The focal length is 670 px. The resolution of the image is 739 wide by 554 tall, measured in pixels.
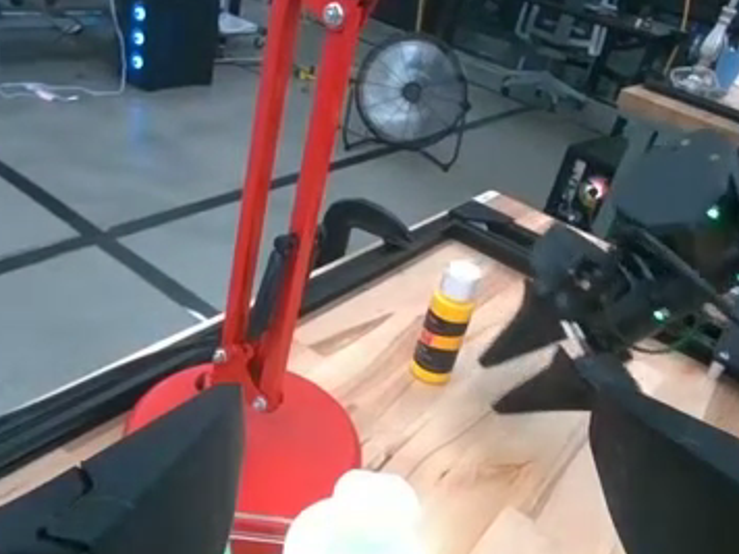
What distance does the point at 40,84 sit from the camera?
10.800 ft

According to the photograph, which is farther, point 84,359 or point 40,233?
point 40,233

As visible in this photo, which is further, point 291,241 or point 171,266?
point 171,266

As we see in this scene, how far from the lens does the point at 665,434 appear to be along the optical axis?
0.085m

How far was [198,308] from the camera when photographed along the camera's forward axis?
2.010m

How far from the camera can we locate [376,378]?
0.534m

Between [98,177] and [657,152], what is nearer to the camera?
[657,152]

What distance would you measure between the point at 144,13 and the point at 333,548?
357.0cm

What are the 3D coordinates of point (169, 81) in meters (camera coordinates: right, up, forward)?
(-1.070, 1.039, 3.604)

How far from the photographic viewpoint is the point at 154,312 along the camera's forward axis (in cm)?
194.4

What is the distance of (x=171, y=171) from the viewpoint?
2.789m

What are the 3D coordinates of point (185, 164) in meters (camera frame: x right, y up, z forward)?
(-0.785, 0.477, 2.880)

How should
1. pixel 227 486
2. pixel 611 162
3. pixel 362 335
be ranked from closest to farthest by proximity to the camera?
pixel 227 486, pixel 362 335, pixel 611 162

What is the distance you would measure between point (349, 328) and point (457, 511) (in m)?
0.202

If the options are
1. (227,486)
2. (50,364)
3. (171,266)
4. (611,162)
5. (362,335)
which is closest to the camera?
(227,486)

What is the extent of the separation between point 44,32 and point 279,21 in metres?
4.030

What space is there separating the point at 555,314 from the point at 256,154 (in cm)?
27.7

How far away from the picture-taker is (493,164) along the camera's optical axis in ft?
12.100

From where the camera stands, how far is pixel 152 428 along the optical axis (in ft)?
0.274

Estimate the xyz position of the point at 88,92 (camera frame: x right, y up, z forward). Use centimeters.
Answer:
(-139.7, 91.6, 334.5)

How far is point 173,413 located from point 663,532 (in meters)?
0.066

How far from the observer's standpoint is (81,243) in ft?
7.153

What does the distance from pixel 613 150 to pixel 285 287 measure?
8.135ft
